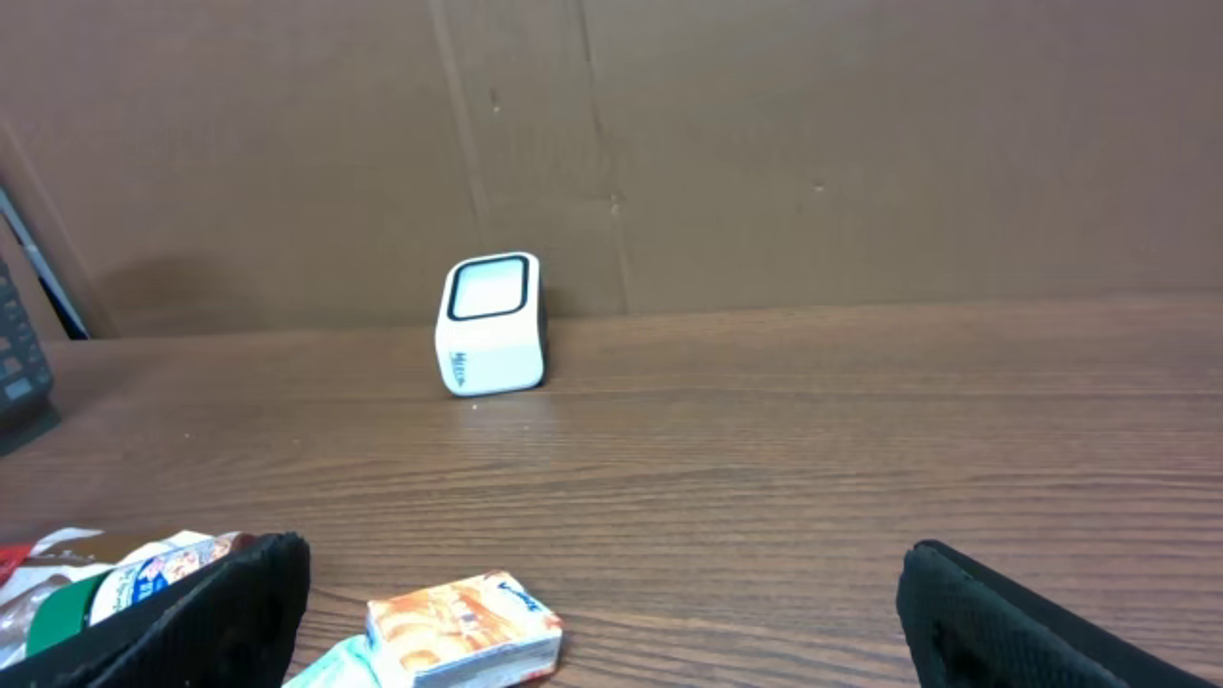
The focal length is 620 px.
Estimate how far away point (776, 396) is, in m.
0.468
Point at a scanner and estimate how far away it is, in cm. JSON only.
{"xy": [492, 320], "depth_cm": 52.2}
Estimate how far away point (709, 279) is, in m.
0.614
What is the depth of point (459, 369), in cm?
52.5
